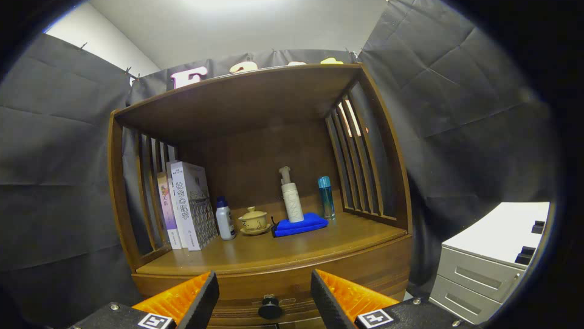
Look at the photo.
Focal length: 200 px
Query: How far from the camera would you say the spot at (364, 276) is? Round it.
Result: approximately 11 inches
Query: What's the depth to the spot at (406, 235)? Round it.
Result: approximately 12 inches
Query: For this image, determine the depth of the spot at (426, 207). Round it.
Result: approximately 37 inches
